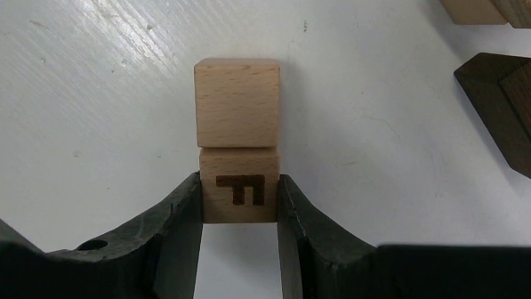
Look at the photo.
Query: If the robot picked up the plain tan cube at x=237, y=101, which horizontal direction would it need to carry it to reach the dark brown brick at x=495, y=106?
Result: right
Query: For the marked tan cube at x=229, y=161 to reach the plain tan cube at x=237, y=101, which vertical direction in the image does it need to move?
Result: up
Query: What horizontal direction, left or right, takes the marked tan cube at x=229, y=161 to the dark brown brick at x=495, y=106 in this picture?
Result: right
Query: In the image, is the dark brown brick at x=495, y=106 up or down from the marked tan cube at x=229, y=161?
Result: up
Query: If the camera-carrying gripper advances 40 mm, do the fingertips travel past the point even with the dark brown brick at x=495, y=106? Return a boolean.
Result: true
